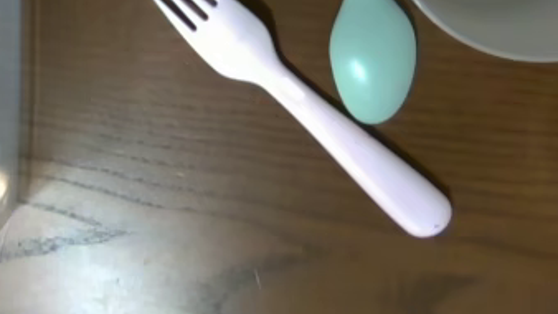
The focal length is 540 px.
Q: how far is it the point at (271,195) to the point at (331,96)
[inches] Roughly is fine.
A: 2 inches.
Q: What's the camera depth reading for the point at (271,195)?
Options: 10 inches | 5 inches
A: 10 inches
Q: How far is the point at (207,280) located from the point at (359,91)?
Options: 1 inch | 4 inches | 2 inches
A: 4 inches
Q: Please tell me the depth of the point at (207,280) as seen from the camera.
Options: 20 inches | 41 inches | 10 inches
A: 10 inches
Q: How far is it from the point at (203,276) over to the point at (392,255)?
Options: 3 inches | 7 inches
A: 3 inches
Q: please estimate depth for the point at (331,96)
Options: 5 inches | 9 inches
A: 9 inches
